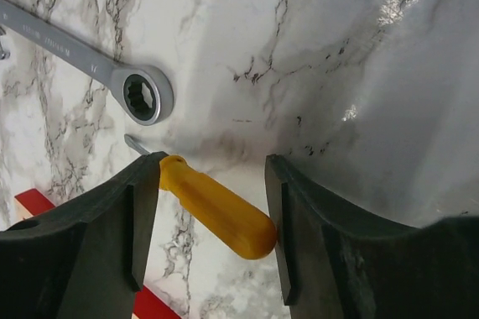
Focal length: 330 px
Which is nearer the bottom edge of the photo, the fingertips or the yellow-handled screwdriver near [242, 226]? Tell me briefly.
The yellow-handled screwdriver near [242, 226] is nearer the bottom of the photo than the fingertips.
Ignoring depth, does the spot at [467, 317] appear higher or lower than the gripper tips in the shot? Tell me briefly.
The spot at [467, 317] is lower in the shot.
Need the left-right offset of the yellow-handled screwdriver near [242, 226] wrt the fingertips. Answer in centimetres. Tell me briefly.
Looks like 1.1 centimeters to the right.
